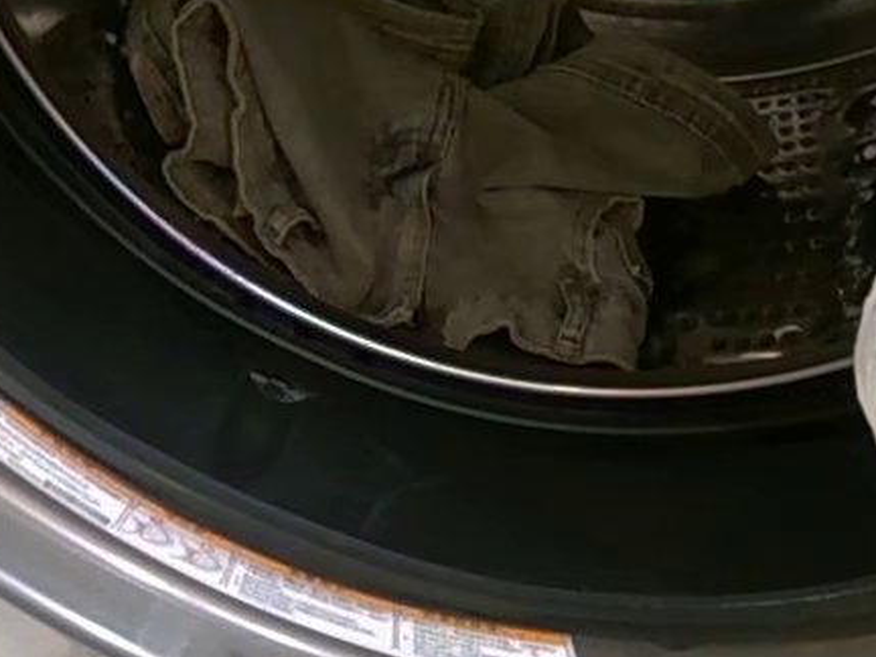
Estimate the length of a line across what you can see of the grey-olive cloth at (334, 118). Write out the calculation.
Real span ≈ 24.7 cm
Edge pixels: (126, 55), (642, 212)
Span in the image = sqrt((642 - 126)^2 + (212 - 55)^2) = 539 px
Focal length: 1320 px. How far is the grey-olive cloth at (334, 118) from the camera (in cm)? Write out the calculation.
Depth = focal length * real span / span in the image = 1320 * 24.7 / 539 = 60.5 cm
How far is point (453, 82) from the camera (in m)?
0.62
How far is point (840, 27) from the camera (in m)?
0.71
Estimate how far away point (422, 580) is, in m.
0.44
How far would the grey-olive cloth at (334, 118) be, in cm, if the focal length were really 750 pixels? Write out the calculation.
Depth = focal length * real span / span in the image = 750 * 24.7 / 539 = 34.4 cm
